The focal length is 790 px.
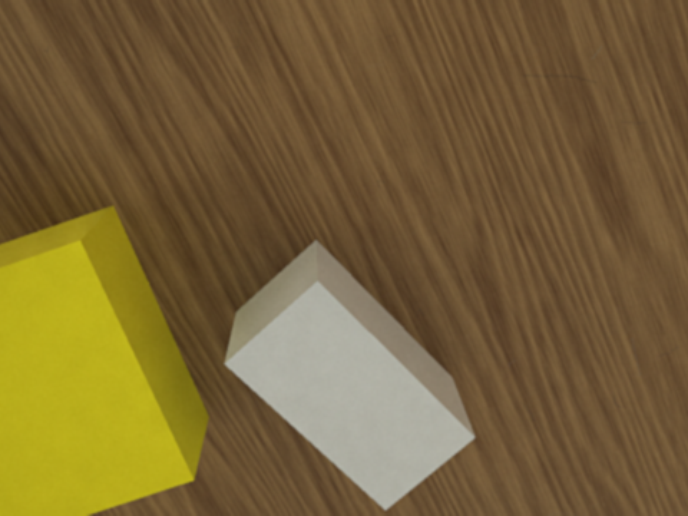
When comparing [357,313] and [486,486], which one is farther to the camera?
[486,486]

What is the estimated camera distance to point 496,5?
214mm

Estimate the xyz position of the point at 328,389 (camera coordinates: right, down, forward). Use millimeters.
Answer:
(-4, 35, 208)

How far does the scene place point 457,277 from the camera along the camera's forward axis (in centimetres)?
23.8

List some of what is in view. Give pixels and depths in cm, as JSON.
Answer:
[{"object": "block", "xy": [349, 377], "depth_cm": 20.7}]

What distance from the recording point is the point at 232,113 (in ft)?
0.722

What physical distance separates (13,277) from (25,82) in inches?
2.20

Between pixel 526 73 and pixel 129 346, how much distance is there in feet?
0.429

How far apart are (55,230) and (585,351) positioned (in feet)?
0.537

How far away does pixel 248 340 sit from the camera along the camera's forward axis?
204mm

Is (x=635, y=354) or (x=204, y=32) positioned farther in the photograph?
(x=635, y=354)

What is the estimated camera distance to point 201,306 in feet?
0.778

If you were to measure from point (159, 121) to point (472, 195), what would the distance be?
3.61 inches

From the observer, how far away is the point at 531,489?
10.35 inches

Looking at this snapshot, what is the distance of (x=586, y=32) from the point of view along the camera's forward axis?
0.217 meters

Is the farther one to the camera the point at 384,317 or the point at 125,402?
the point at 384,317

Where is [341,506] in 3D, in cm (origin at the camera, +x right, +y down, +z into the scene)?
(-0.1, 8.3, 26.1)

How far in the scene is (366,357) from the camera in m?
0.205
